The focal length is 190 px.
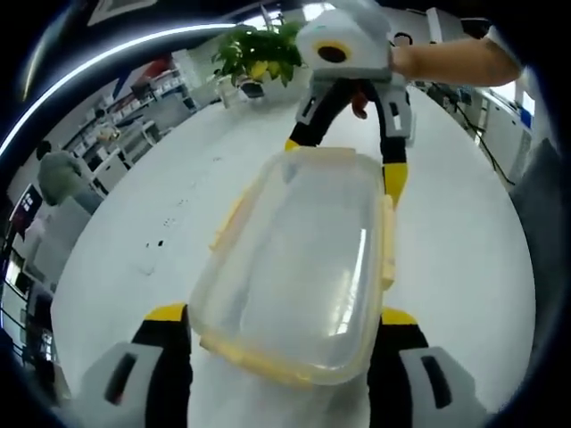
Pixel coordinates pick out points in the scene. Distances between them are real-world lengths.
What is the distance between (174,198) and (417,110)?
66.9 cm

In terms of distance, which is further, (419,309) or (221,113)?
(221,113)

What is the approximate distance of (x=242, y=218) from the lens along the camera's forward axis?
127mm

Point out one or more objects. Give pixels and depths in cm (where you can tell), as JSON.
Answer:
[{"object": "clear plastic food container", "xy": [303, 259]}, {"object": "potted plant", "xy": [259, 53]}, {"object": "round white table", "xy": [179, 206], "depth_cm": 29.8}]

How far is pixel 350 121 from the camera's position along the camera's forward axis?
0.36m

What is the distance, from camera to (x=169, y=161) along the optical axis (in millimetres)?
465

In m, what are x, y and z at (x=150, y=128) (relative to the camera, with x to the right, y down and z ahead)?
(-1.931, -1.365, 2.012)

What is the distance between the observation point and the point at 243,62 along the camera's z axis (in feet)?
1.23

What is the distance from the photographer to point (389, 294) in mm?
140

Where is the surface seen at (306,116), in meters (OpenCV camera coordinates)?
(0.026, -0.113, 0.178)

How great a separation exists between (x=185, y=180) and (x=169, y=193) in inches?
1.73

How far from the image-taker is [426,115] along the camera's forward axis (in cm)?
33.8

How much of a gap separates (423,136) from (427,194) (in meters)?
0.19

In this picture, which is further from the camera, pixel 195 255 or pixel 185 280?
pixel 195 255

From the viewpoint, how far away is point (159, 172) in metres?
0.44

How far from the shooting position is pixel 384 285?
8.6cm

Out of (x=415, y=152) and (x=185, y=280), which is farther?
(x=415, y=152)

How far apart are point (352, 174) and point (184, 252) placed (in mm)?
222
